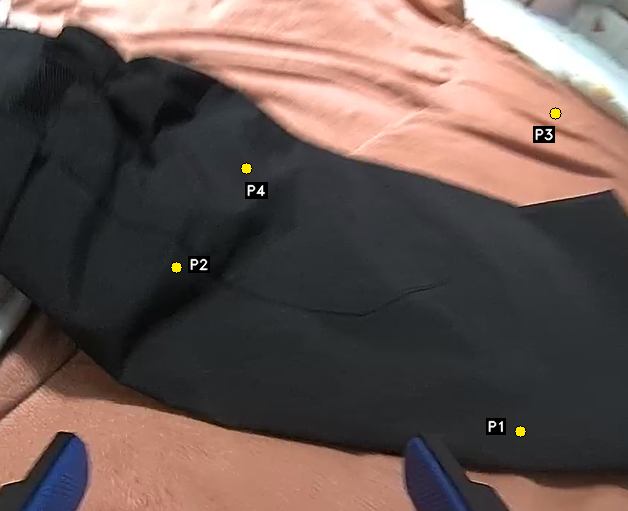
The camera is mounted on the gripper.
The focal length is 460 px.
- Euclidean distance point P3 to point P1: 53.7 cm
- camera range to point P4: 20.9 cm
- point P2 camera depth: 16.2 cm
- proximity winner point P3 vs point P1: point P1
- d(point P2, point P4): 6.8 cm
